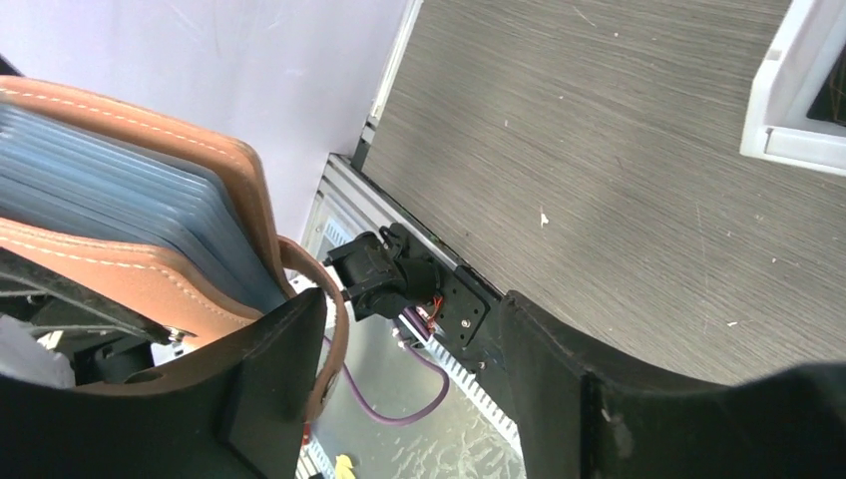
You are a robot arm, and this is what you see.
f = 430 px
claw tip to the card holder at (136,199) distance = 8.9 centimetres
